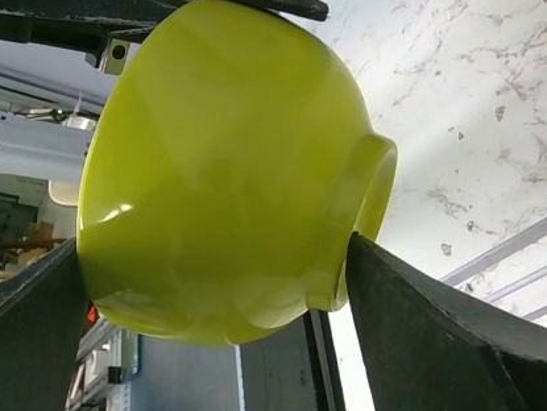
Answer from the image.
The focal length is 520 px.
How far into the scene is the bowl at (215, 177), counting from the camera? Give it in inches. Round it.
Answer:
5 in.
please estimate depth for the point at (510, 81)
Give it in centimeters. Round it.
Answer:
37 cm.
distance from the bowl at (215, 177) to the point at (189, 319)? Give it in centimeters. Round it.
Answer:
4 cm.
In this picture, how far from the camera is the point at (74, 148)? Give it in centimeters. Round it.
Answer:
50 cm.
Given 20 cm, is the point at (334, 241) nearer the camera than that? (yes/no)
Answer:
Yes.
